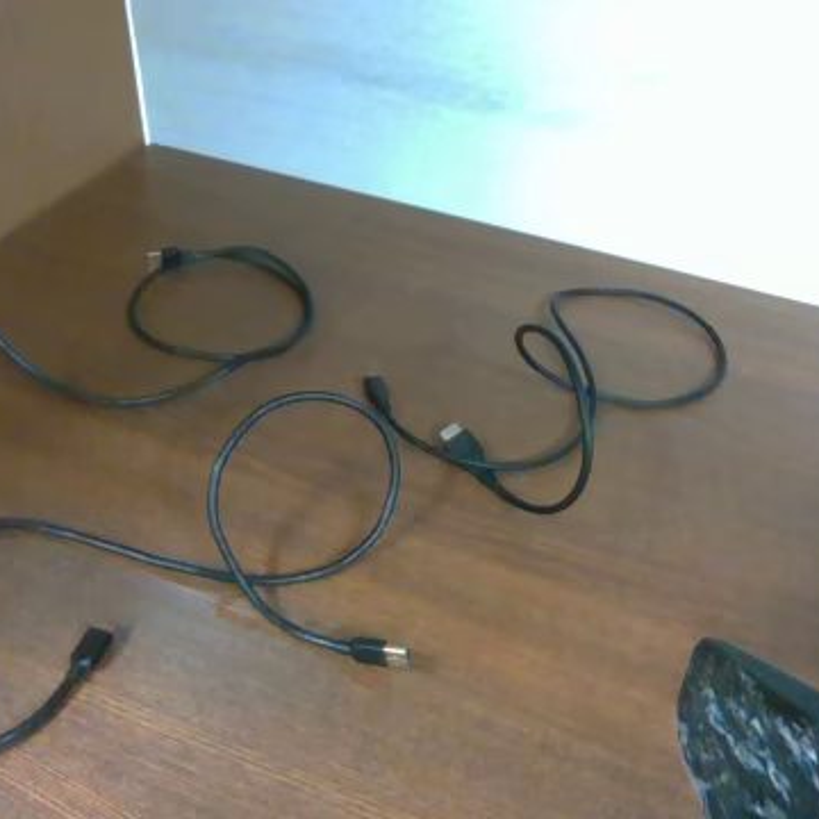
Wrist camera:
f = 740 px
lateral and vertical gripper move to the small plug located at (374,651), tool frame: Right: 0.7 inches / down: 8.7 inches
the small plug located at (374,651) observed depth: 15.7 inches
